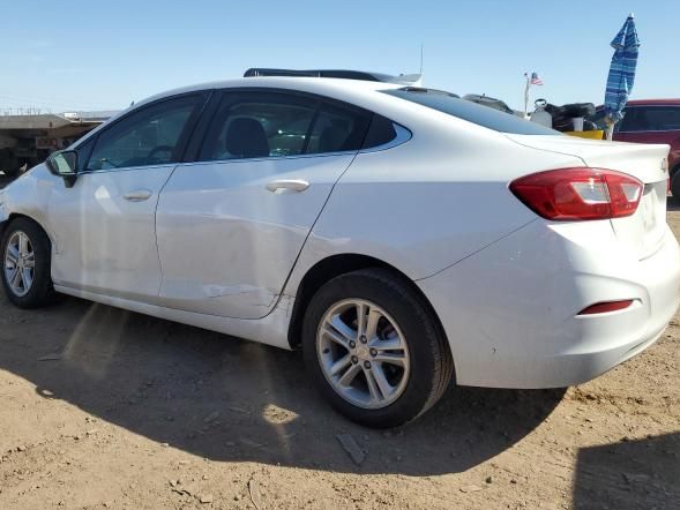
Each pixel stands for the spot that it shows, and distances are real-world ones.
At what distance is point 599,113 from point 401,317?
10.1 metres

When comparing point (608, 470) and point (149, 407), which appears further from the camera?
point (149, 407)

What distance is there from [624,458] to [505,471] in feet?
1.67

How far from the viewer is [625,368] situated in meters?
3.36

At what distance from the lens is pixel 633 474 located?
2.38 m

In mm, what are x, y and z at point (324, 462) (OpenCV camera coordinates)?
(-63, 863, 2504)

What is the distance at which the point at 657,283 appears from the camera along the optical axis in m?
2.44

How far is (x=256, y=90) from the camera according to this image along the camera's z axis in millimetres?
3251

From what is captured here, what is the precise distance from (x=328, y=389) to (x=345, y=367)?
0.14 m

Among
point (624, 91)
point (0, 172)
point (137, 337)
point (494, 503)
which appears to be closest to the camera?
point (494, 503)

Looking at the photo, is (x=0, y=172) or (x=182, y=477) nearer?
(x=182, y=477)

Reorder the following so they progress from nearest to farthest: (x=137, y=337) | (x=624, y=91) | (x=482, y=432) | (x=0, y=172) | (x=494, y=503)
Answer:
(x=494, y=503) < (x=482, y=432) < (x=137, y=337) < (x=624, y=91) < (x=0, y=172)

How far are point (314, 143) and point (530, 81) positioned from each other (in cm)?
1847

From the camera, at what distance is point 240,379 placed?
3278 millimetres

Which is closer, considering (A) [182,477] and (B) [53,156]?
(A) [182,477]

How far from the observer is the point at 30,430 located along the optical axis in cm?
273

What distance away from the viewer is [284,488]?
2329mm

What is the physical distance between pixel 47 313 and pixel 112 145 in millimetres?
1386

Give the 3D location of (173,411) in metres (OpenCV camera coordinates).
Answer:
(-0.81, 0.76, 2.93)

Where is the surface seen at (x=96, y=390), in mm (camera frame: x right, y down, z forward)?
(-1283, 714, 3150)

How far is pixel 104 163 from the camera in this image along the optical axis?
151 inches

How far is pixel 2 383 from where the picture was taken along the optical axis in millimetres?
3217

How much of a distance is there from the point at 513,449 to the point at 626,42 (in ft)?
29.9
